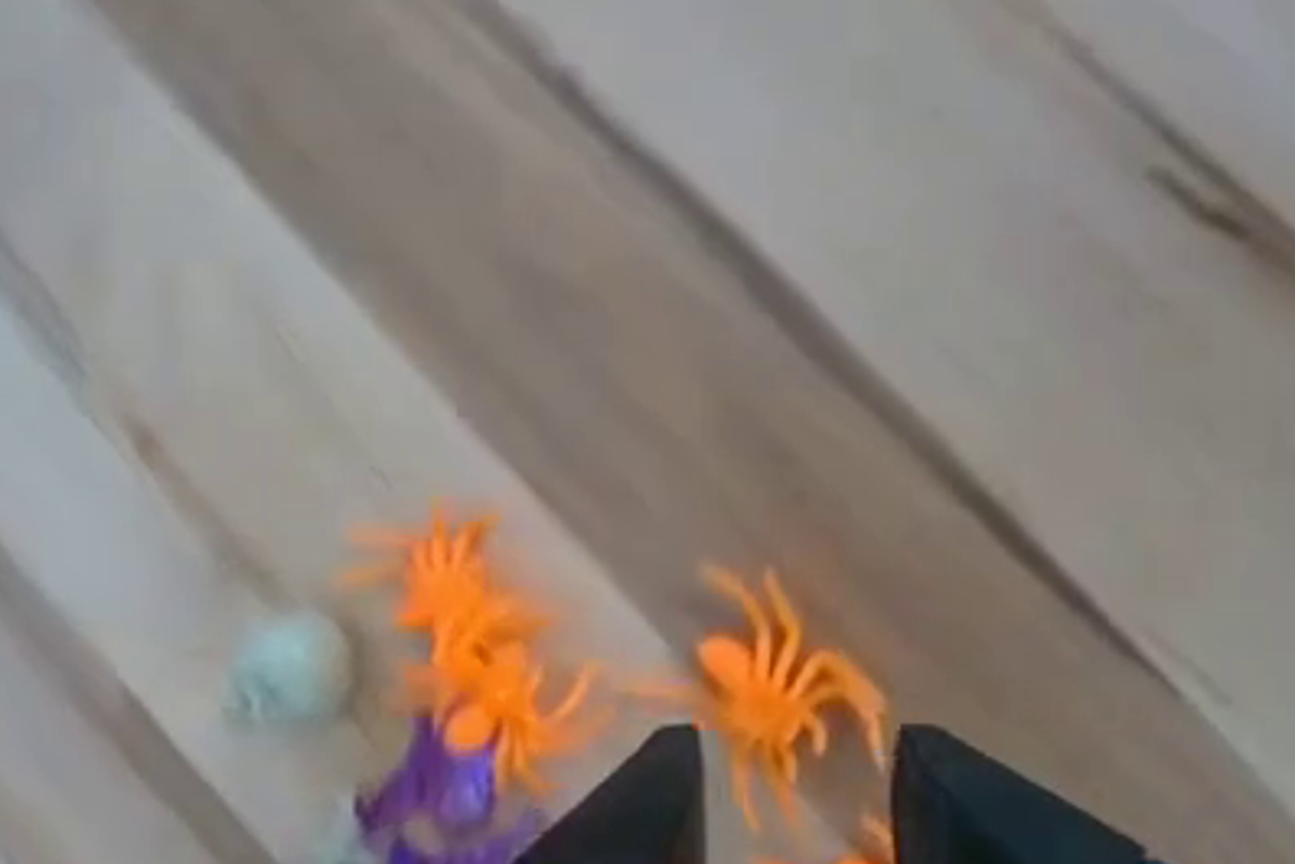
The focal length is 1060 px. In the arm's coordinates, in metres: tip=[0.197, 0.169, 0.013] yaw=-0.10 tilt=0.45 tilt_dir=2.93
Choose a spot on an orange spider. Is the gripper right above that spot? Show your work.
Orange spider: pixel (761, 699)
Where the gripper would land: (879, 690)
Offset right in the picture: about -0.015 m
Offset up in the picture: about -0.003 m
Picture right, in the arm's axes = (cos(yaw), sin(yaw)) = (cos(-0.10), sin(-0.10)) = (0.995, -0.100)
Picture up, in the arm's axes = (-sin(yaw), cos(yaw)) = (0.100, 0.995)
Move = offset right * picture right + offset up * picture up = -0.015 * (0.995, -0.100) + (-0.003) * (0.100, 0.995) = (-0.015, -0.001) m
Goal = tip + move = (0.197, 0.169) + (-0.015, -0.001) = (0.182, 0.168) m
Length of the move = sqrt((-0.015)^2 + (-0.001)^2) = 0.015 m
Lined up (within 0.02 m)? 0.015 < 0.02, so yes
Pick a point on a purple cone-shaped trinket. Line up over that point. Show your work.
Purple cone-shaped trinket: pixel (441, 784)
Where the gripper would land: (879, 690)
Offset right in the picture: about -0.063 m
Offset up in the picture: about -0.023 m
Picture right, in the arm's axes = (cos(yaw), sin(yaw)) = (cos(-0.10), sin(-0.10)) = (0.995, -0.100)
Picture up, in the arm's axes = (-sin(yaw), cos(yaw)) = (0.100, 0.995)
Move = offset right * picture right + offset up * picture up = -0.063 * (0.995, -0.100) + (-0.023) * (0.100, 0.995) = (-0.065, -0.017) m
Goal = tip + move = (0.197, 0.169) + (-0.065, -0.017) = (0.132, 0.152) m
Length of the move = sqrt((-0.065)^2 + (-0.017)^2) = 0.067 m
Already lined up (within 0.02 m)? 0.067 >= 0.02, so no
